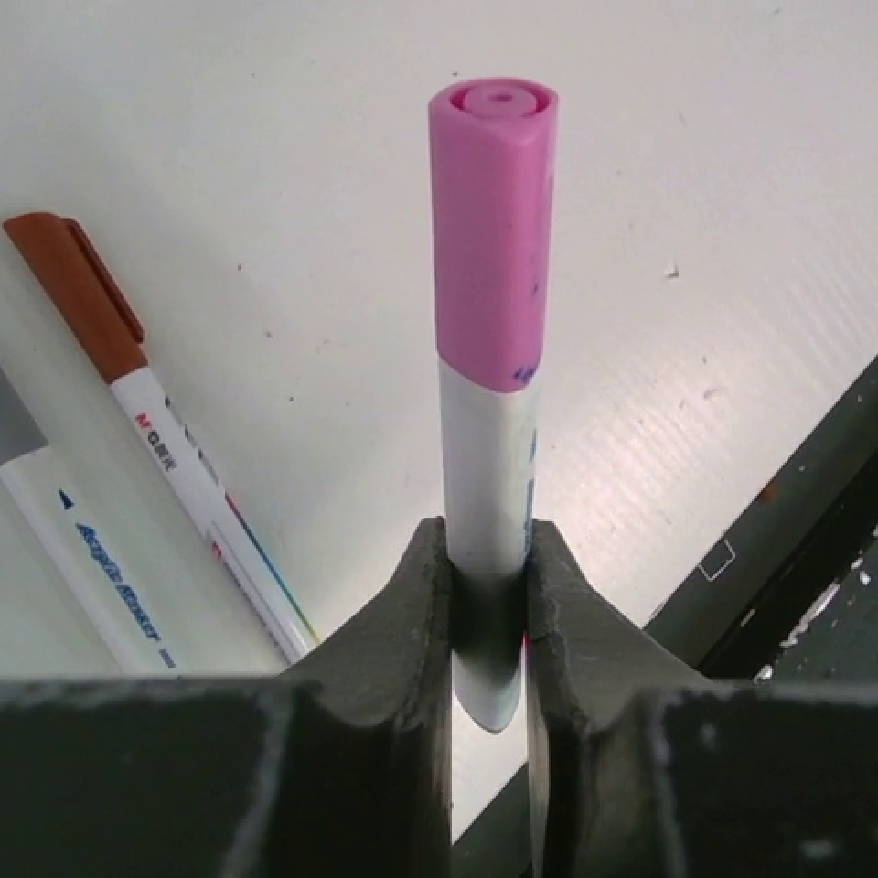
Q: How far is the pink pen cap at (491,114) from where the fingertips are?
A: around 0.094 m
